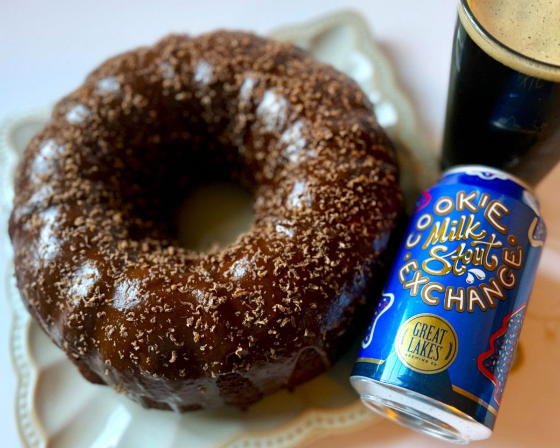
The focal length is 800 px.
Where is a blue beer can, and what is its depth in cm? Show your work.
Pixel: (453, 306)
Endpoints: (415, 427), (496, 170)
Span in the image = √((496 − 415)² + (427 − 170)²) = 269 px
True span ≈ 12.0 cm
Depth = focal length × true span / span in the image = 800 × 12.0 / 269 = 35.7 cm
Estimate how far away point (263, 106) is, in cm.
42.8
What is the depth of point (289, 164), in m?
0.411
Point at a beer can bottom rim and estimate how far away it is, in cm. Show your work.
Pixel: (419, 411)
Endpoints: (350, 381), (486, 437)
Span in the image = √((486 − 350)² + (437 − 381)²) = 147 px
True span ≈ 6.6 cm
Depth = focal length × true span / span in the image = 800 × 6.6 / 147 = 35.9 cm
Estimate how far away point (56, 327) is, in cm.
38.5
